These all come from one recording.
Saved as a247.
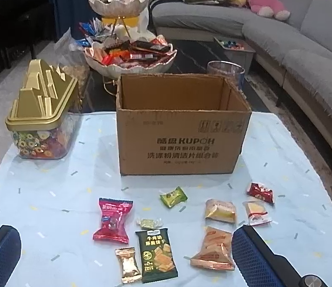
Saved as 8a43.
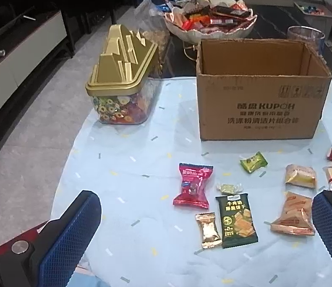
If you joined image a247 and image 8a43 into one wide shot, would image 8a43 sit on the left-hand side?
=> Yes.
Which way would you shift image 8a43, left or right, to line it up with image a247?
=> Left.
